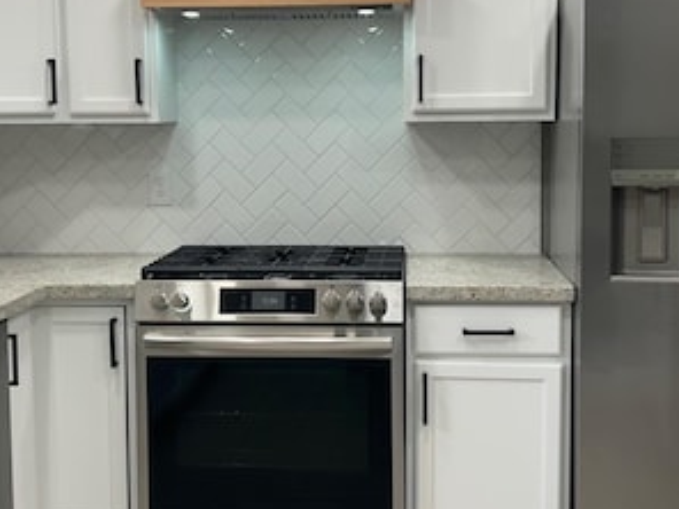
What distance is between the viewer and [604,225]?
270 cm

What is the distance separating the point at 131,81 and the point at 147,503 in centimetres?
135

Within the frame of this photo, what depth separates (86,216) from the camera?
11.5 ft

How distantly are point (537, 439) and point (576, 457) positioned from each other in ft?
0.41

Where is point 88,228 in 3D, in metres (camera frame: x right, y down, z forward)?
(-0.93, -0.10, 3.50)

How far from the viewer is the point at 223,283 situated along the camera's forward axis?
2.84 meters

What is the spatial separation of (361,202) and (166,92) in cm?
80

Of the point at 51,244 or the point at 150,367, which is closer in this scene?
the point at 150,367

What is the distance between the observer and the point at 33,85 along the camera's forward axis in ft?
10.1

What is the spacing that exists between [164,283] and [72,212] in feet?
2.70

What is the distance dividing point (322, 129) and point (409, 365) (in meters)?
0.97

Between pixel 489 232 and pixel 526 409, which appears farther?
pixel 489 232

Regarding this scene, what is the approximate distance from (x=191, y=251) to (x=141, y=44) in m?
0.73

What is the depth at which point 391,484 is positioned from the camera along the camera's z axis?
290 cm

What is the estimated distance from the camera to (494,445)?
2922mm

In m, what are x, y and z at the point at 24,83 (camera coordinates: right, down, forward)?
(-1.04, -0.56, 3.07)

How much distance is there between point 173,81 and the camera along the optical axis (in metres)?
3.34

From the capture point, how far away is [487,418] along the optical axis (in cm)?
291

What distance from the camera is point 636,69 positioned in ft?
8.65

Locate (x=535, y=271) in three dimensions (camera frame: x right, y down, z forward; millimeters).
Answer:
(632, 52, 3074)

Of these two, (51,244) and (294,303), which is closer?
(294,303)
